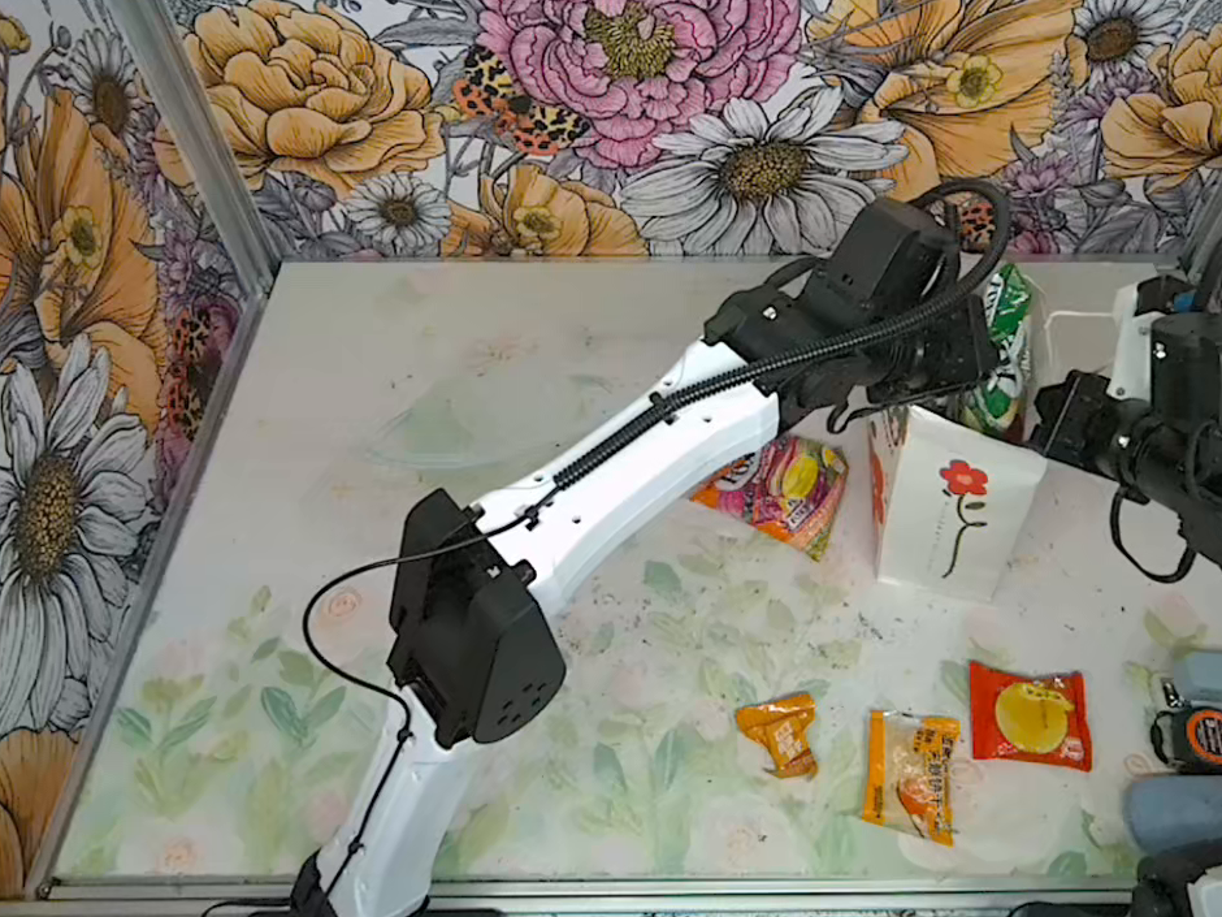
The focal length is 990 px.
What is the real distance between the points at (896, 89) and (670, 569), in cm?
56.9
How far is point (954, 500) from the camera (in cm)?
81.9
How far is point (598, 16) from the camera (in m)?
1.01
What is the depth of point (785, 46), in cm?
104.0
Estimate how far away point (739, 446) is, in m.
0.58
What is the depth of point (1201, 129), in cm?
113.9
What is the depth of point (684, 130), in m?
1.12
